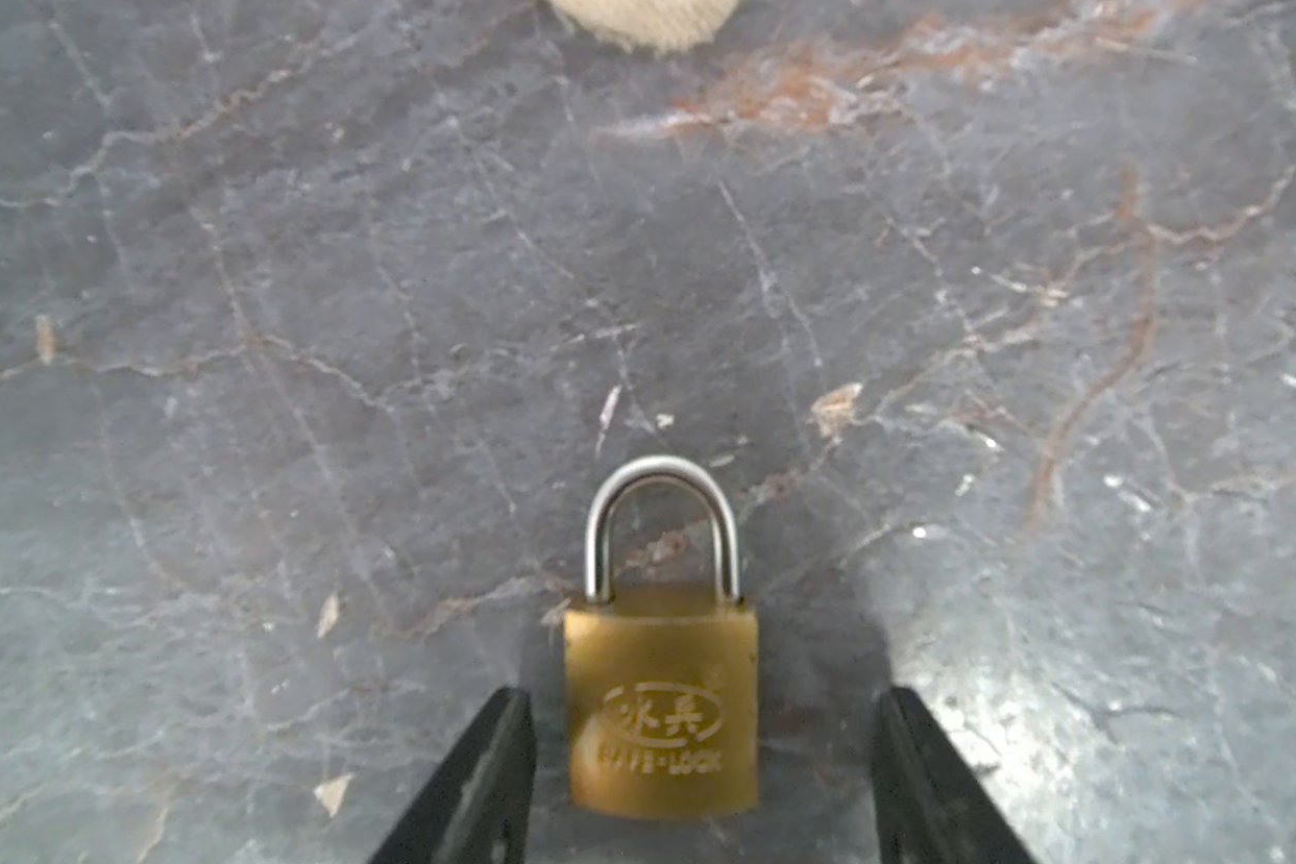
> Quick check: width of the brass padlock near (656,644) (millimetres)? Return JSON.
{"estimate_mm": 25}
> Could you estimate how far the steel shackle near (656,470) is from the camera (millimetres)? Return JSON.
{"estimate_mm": 96}
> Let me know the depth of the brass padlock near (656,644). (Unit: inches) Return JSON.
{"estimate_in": 3.5}
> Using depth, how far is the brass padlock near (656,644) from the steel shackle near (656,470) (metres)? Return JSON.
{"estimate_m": 0.021}
